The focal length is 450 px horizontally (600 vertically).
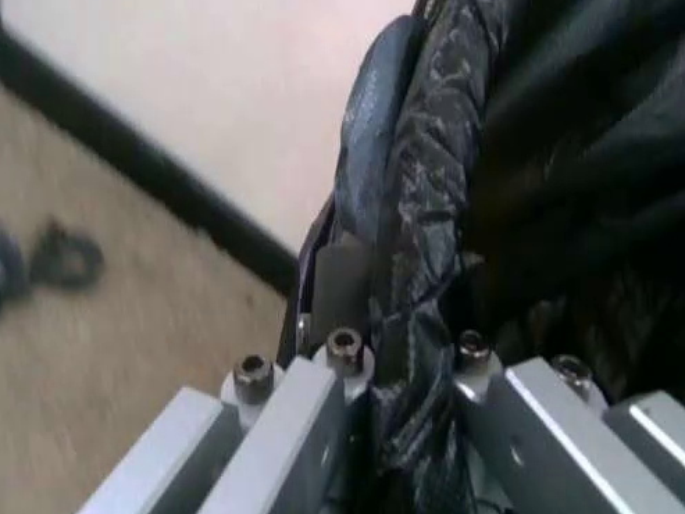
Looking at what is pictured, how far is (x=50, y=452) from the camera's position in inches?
13.73

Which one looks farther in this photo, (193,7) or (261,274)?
(261,274)

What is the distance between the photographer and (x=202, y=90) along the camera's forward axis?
0.46 m

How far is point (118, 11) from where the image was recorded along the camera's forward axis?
0.43m

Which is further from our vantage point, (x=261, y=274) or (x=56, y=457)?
(x=261, y=274)

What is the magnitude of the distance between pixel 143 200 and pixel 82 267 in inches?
3.91

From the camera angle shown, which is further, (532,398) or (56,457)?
(56,457)

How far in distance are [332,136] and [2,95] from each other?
366mm

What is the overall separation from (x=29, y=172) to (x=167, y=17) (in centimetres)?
18.8

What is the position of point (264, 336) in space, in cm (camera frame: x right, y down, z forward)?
(-8.8, 6.7, 51.2)

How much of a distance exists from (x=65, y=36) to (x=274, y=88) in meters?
0.23

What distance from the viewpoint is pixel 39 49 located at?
469mm

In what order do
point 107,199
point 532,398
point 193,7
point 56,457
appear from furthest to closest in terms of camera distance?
point 107,199 → point 193,7 → point 56,457 → point 532,398

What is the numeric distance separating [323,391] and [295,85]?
1.263 ft

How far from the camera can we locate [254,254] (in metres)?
0.53

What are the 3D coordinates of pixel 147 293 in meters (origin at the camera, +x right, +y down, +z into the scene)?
(-0.198, 0.028, 0.458)

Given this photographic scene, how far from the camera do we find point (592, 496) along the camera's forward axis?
67 millimetres

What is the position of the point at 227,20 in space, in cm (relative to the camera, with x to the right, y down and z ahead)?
(-10.9, -16.8, 42.0)

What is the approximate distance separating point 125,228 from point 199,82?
143mm

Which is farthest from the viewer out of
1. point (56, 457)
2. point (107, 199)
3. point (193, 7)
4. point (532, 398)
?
point (107, 199)

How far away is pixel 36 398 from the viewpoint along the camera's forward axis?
0.36 m

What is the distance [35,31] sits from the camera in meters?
0.46

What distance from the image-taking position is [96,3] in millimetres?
435
